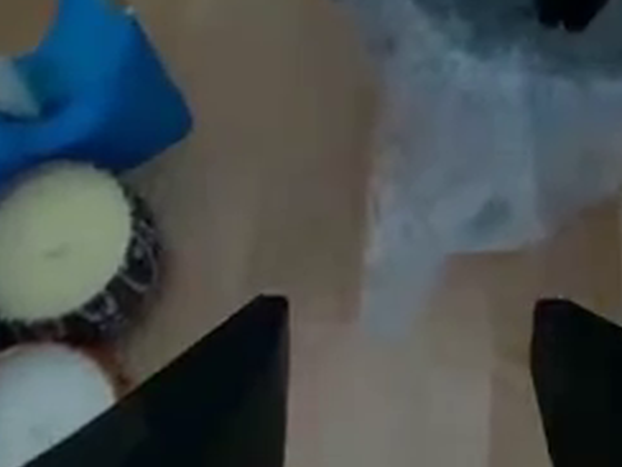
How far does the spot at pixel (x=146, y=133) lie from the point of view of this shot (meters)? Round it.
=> 0.31 meters
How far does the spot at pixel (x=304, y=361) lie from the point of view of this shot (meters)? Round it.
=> 0.28 meters
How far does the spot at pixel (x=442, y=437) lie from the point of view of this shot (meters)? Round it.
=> 0.26 meters
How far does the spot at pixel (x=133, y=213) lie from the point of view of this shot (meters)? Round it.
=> 0.27 meters
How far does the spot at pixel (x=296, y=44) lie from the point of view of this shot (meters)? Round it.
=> 0.33 meters
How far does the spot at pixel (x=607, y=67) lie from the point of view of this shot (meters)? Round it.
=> 0.20 meters
